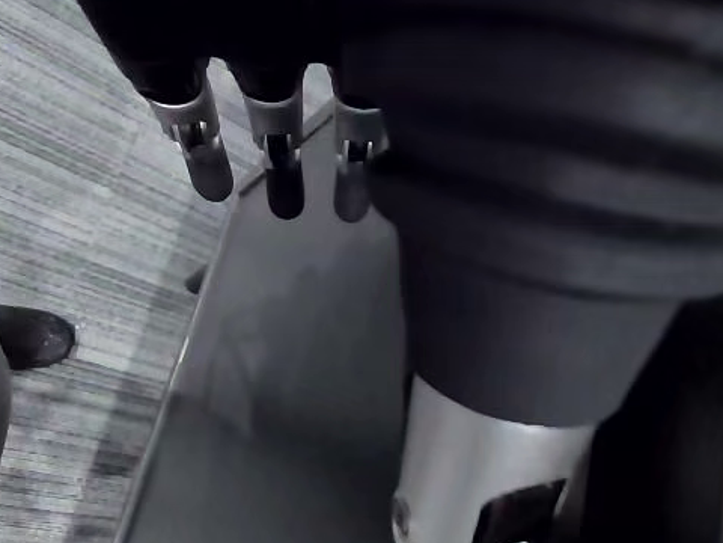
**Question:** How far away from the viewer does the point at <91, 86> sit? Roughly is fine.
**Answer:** 57cm

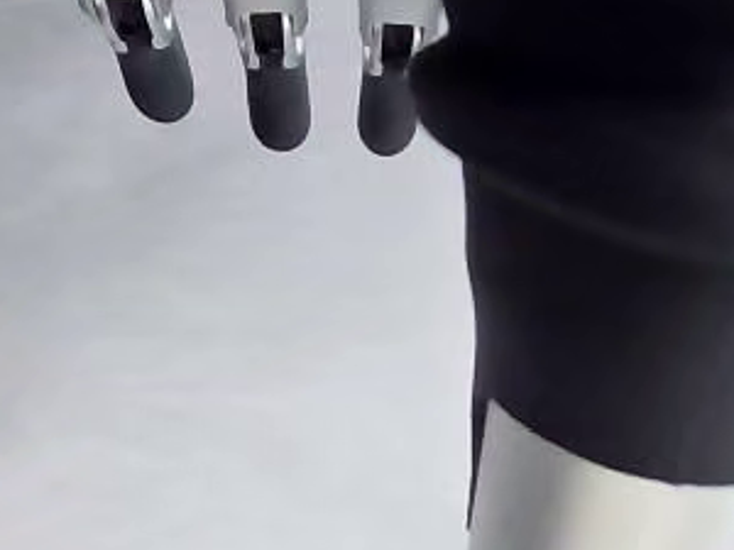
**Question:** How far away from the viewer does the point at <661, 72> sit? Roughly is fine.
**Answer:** 5cm

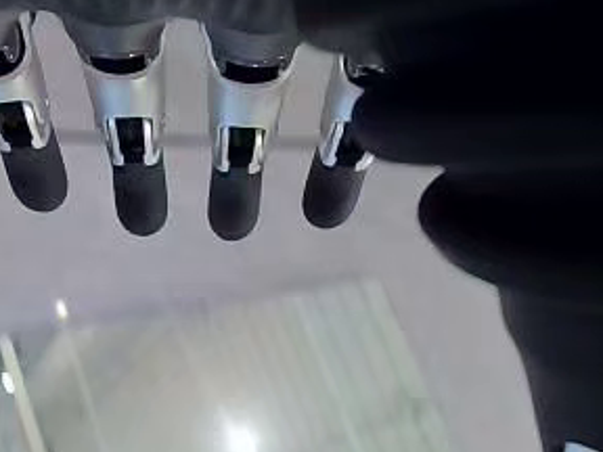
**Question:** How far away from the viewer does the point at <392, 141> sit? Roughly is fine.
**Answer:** 7cm

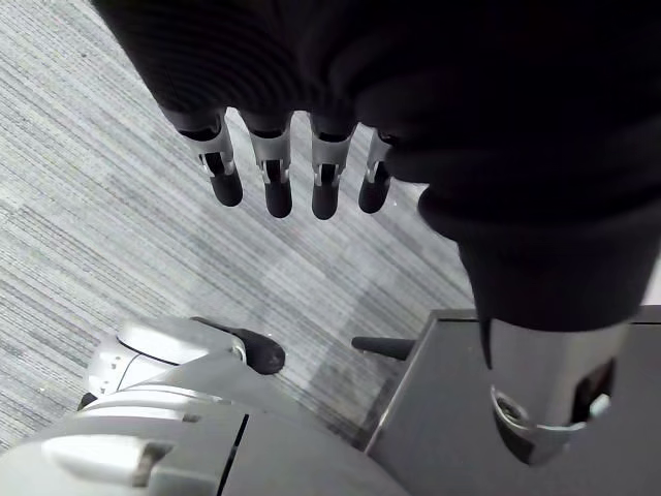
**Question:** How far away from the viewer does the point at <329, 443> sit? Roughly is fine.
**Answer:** 17cm

